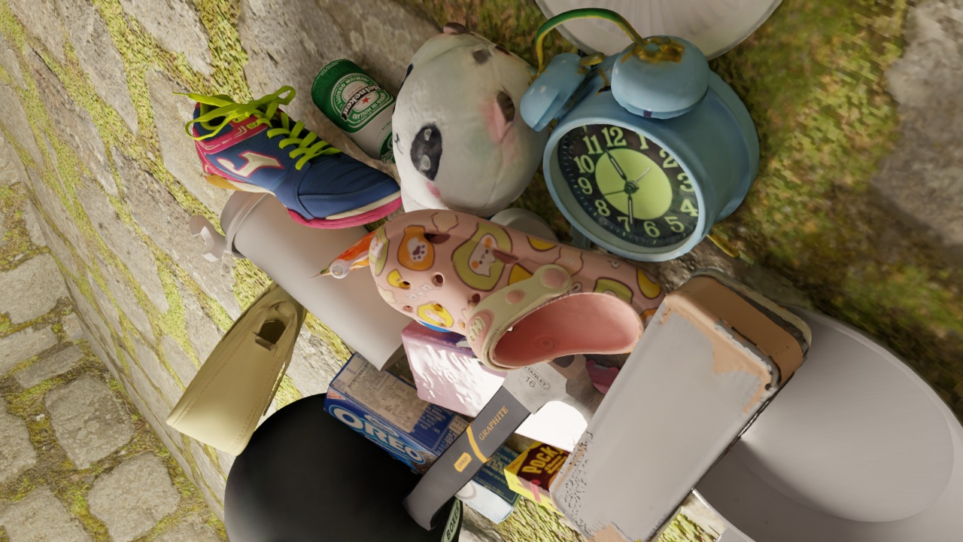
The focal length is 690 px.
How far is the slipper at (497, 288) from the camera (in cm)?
43.9
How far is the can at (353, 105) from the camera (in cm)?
60.1
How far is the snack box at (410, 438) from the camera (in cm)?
72.3
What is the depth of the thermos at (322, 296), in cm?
71.6
